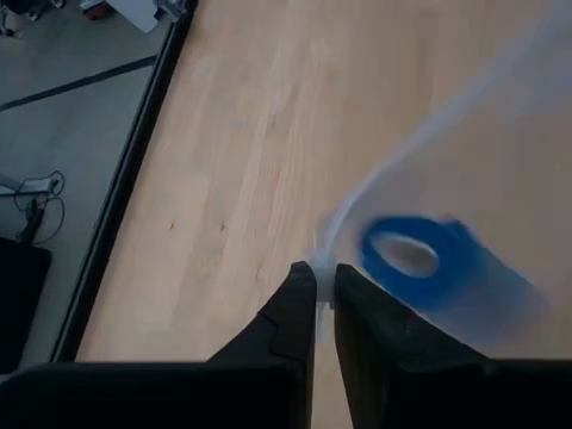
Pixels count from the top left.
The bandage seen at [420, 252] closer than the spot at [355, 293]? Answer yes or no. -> no
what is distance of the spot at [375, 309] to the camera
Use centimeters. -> Somewhere near 7.6 centimeters.
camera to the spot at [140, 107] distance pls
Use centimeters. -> Close to 49.6 centimeters.
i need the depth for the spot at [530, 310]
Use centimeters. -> 22.6 centimeters, roughly.
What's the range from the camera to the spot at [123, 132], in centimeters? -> 204.6 centimeters or so.
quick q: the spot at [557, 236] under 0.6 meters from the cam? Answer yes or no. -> yes
